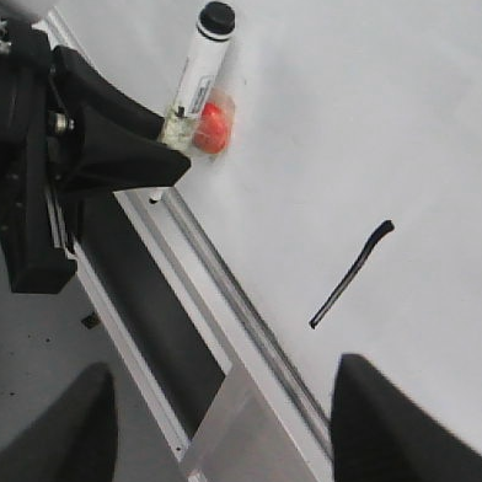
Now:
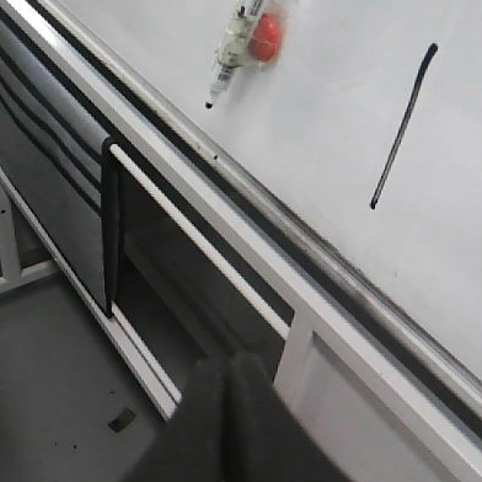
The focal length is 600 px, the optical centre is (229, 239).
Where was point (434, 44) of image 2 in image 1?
[390, 222]
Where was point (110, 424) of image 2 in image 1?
[82, 320]
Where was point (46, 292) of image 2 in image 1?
hidden
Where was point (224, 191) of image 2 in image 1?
[172, 215]
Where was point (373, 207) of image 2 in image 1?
[312, 326]
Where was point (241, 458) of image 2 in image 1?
on the gripper
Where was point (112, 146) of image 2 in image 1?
hidden
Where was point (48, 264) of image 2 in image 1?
hidden
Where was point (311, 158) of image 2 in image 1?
[255, 245]
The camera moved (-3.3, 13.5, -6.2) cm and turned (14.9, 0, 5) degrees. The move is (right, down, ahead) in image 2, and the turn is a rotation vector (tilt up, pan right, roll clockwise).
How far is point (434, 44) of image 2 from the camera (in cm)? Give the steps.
Same point in image 1: (390, 222)
Lens distortion: small
With the camera's turn undone = (390, 222) rotated by (-14.9, 0, -5) degrees = (399, 366)
Parallax in y = 366 - 44 = 322 px
Pixels from centre = 366 - 239 = 127 px
Depth = (focal length * move down - pixels from centre * move ahead) / parallax = (600 * 13.5 - 127 * (-6.2)) / 322 = (8100 - (-787.4)) / 322 = 8887.4 / 322 = 27.6 cm
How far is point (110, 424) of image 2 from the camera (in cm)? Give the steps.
Same point in image 1: (82, 320)
Lens distortion: small
With the camera's turn undone = (82, 320) rotated by (-14.9, 0, -5) degrees = (86, 502)
Parallax in y = 502 - 424 = 78 px
Pixels from centre = 502 - 239 = 263 px
Depth = (focal length * move down - pixels from centre * move ahead) / parallax = (600 * 13.5 - 263 * (-6.2)) / 78 = (8100 - (-1630.6)) / 78 = 9730.6 / 78 = 124.8 cm
